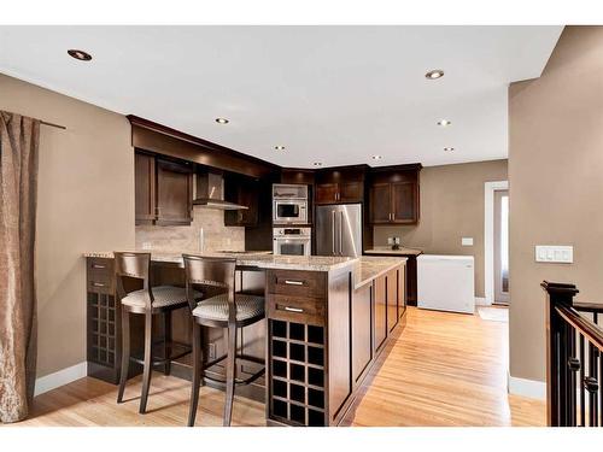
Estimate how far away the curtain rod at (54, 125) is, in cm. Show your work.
Edges: (39, 122), (66, 128)
Actual size ≈ 22.7 cm
Apparent size = sqrt((66 - 39)^2 + (128 - 122)^2) = 28 px
Focal length ≈ 300 px
Distance from the camera = focal length * actual size / apparent size = 300 * 22.7 / 28 = 243.2 cm
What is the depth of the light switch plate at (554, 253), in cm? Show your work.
Edges: (534, 254), (573, 254)
Actual size ≈ 28.4 cm
Apparent size = 573 - 534 = 39 px
Distance from the camera = focal length * actual size / apparent size = 300 * 28.4 / 39 = 218.5 cm
